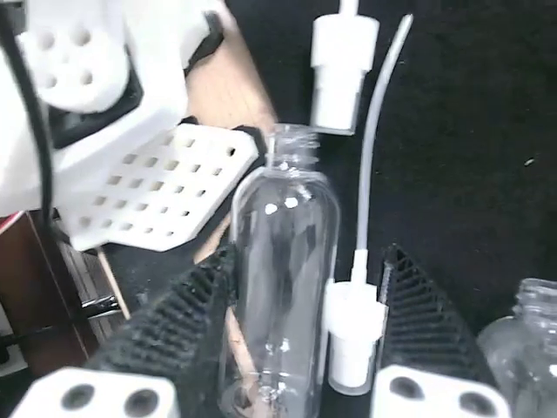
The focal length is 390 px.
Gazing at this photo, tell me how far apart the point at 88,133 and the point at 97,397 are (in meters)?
0.08

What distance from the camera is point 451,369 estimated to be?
0.08m

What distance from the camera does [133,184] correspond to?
0.542 ft

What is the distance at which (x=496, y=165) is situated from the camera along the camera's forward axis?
0.15m

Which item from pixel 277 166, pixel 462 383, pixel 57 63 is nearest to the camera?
pixel 462 383

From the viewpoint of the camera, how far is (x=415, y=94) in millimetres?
153

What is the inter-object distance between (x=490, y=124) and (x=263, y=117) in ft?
0.29

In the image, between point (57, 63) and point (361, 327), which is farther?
point (361, 327)

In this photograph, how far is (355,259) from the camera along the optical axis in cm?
16.0

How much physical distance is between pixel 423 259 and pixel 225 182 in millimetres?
87

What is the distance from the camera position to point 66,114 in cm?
12.0

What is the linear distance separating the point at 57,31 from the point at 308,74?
90 mm

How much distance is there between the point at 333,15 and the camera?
156 mm

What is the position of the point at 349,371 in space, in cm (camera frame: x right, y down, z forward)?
(2.6, 6.7, 16.2)

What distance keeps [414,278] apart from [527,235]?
7.2 centimetres

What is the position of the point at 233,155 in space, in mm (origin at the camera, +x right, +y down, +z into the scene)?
(-21, -22, 161)

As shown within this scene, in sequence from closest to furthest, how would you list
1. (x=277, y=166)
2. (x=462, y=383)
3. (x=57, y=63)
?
1. (x=462, y=383)
2. (x=57, y=63)
3. (x=277, y=166)

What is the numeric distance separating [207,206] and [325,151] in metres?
0.05

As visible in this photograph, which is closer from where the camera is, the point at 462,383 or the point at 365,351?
the point at 462,383

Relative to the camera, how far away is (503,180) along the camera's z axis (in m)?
0.15

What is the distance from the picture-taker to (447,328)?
9.4cm

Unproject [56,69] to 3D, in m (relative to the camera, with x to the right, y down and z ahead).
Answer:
(-0.064, -0.039, 0.110)
